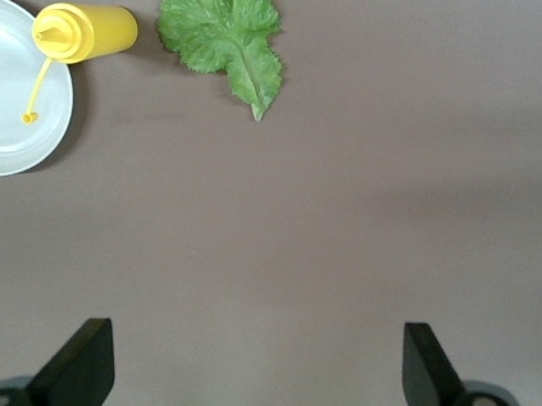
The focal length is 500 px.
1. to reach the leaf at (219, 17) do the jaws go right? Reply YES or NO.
NO
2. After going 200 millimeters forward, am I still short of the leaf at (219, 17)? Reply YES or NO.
YES
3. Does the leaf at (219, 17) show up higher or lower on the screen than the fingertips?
higher
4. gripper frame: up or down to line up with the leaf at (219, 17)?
up
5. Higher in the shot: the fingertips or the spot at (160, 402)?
the fingertips
